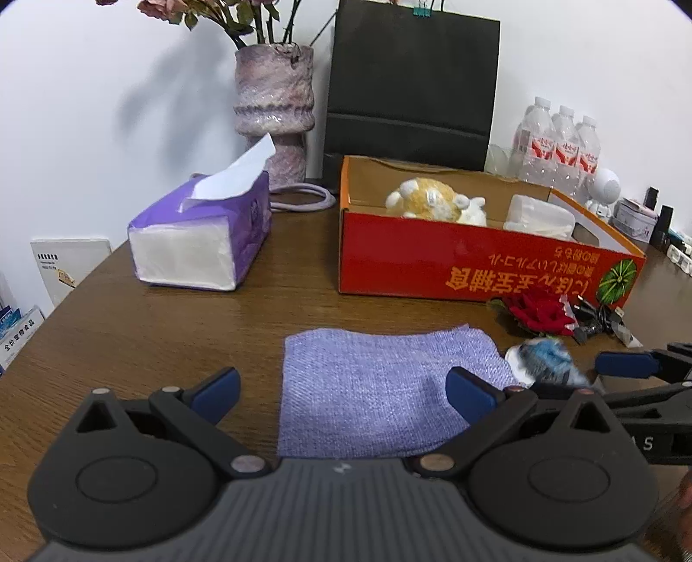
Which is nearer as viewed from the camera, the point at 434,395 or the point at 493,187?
the point at 434,395

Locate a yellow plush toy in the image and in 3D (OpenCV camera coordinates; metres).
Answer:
(426, 201), at (0.072, -0.077, 0.268)

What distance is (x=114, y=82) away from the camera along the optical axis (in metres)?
0.458

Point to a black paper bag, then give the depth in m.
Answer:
(411, 87), 0.399 m

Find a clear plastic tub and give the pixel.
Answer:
[539,216]

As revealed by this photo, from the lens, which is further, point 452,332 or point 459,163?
point 459,163

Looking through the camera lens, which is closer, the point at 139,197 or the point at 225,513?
the point at 225,513

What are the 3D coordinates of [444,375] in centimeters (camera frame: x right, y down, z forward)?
(5.7, 4.8, 17.2)

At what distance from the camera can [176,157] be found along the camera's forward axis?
0.565 metres

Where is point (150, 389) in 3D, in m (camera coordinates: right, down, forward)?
(-0.119, 0.061, 0.167)

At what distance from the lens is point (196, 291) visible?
254mm

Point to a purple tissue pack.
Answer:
(203,234)

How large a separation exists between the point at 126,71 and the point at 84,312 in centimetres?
58.5

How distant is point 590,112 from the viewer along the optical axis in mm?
454

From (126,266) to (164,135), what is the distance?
0.415m

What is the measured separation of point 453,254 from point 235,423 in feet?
0.616

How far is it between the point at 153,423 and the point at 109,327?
7.23 inches

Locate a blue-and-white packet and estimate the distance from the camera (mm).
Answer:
(543, 359), 172 mm

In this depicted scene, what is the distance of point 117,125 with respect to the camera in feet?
1.687

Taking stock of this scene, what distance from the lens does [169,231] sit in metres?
0.222

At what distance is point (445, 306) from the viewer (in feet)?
0.834

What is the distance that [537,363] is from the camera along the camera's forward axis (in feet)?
0.567

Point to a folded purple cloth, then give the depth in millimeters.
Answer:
(376, 394), 161 millimeters
